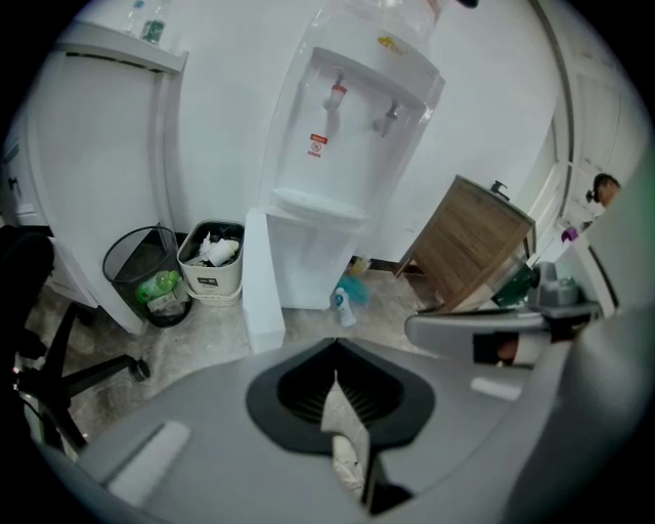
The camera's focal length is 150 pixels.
I need to know: is the spot at pixel column 322, row 211 nearer the camera than the spot at pixel column 215, row 208 is? Write 1 for yes and 0 for no. 1
I need to know: is the spot at pixel column 413, row 289 nearer the camera than the spot at pixel column 248, row 270 is? Write 1 for yes and 0 for no. 0
I need to know: is the spot at pixel column 398, row 245 nearer the camera than the spot at pixel column 190, row 251 is? Write 1 for yes and 0 for no. 0
From where this photo was taken, how far away is the spot at pixel column 457, row 204 in cm? 63.0 cm
Calculate the distance from the spot at pixel column 215, row 208 to the spot at pixel column 457, row 204. Answer in cm. 109.7 cm
